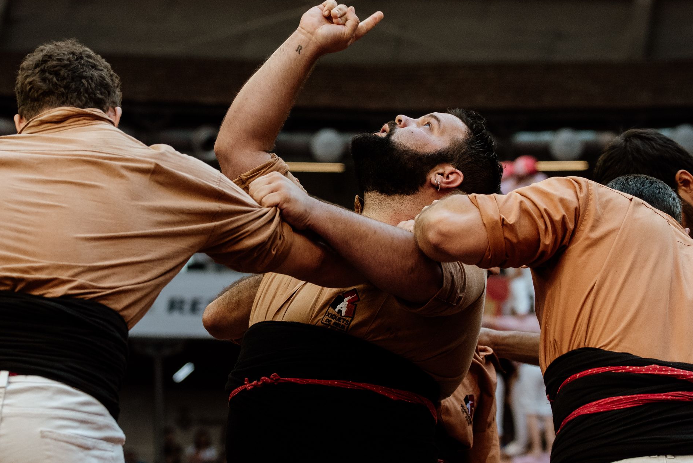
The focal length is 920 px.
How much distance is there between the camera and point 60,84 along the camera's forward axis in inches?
89.9

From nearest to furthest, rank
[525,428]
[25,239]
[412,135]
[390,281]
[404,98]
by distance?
[25,239] → [390,281] → [412,135] → [525,428] → [404,98]

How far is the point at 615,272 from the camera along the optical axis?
2.21 meters

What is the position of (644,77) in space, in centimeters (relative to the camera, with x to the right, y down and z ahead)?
(361, -187, 1134)

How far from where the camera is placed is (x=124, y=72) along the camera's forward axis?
11.3 m

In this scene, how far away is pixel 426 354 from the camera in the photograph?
8.63 feet

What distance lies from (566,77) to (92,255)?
1026 cm

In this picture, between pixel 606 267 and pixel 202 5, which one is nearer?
pixel 606 267

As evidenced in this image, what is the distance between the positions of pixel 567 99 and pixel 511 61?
1.34 meters

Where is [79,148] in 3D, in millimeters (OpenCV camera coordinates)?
(-620, -191, 2124)

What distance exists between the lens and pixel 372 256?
238 centimetres

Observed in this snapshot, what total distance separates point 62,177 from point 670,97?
10250 millimetres

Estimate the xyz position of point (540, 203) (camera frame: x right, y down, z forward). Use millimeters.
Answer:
(470, -68, 2257)

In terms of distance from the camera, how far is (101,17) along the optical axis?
13.3 meters

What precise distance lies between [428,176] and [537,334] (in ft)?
2.98

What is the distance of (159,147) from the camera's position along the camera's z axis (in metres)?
2.23

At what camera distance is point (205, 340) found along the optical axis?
1380 centimetres

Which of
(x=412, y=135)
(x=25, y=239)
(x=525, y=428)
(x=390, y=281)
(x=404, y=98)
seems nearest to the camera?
(x=25, y=239)

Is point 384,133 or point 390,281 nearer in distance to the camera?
point 390,281

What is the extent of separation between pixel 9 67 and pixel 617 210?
10130 millimetres

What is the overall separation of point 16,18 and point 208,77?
142 inches

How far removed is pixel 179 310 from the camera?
38.1 feet

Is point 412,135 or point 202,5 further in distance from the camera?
point 202,5
